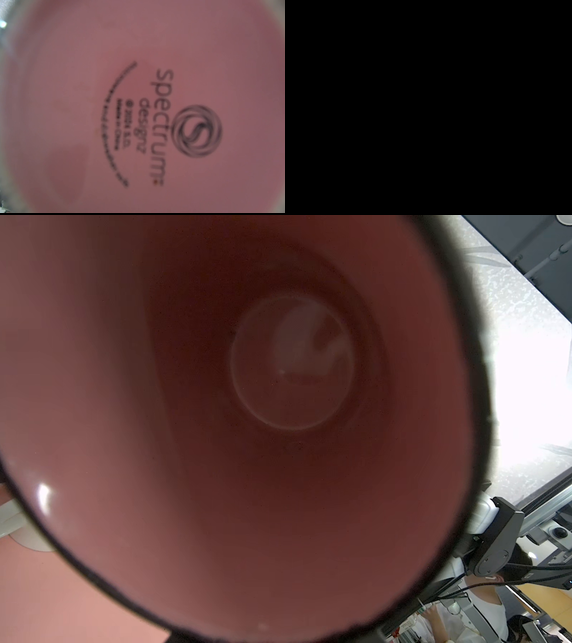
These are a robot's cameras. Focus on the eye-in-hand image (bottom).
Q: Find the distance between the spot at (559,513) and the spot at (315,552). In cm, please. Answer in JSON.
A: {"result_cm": 89.9}
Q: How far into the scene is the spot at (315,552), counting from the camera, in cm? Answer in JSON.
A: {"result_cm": 6.9}
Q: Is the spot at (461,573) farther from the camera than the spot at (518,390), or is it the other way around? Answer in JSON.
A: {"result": "spot at (518,390)"}
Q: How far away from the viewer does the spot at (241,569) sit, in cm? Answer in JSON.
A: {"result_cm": 6.7}
